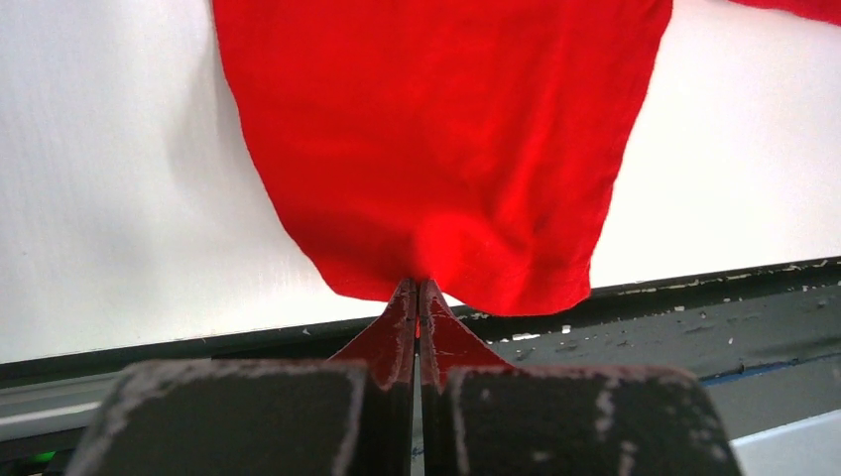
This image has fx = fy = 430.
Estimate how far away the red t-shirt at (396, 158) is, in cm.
18.1
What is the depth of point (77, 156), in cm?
13.9
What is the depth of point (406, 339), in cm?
9.3
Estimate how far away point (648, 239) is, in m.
0.224
